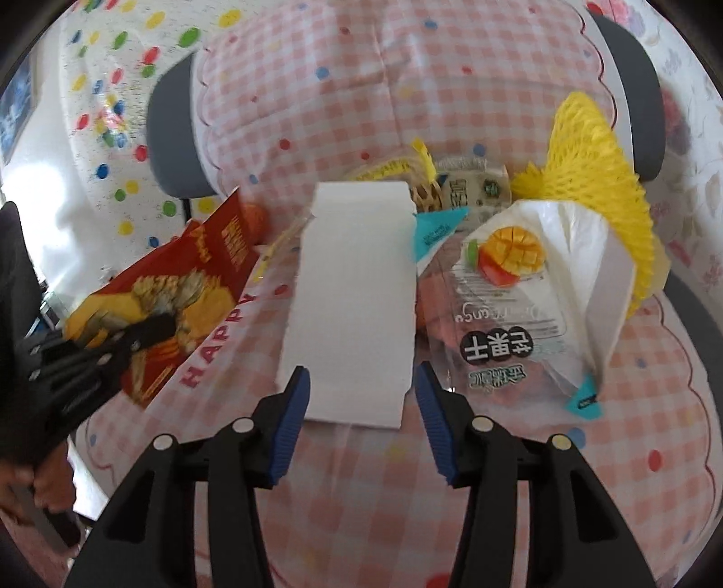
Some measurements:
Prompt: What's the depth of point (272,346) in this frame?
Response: 7 inches

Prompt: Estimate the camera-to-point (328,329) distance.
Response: 6 inches

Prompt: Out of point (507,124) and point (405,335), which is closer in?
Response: point (405,335)

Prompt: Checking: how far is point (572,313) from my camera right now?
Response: 5 inches

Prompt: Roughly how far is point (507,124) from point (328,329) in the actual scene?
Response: 11 inches

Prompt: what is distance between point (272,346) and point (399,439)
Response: 4 inches

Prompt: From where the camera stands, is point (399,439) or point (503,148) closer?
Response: point (399,439)

